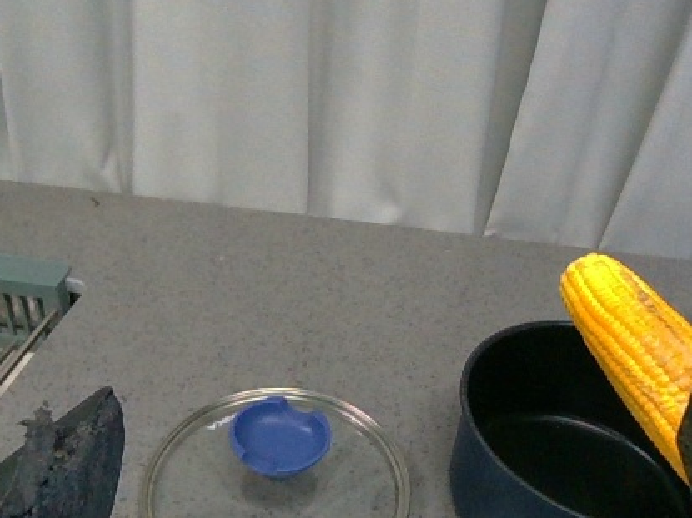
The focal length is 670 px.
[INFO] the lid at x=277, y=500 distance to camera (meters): 0.407
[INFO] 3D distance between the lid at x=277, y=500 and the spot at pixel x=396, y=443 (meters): 0.095
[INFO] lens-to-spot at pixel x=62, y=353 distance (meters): 0.520
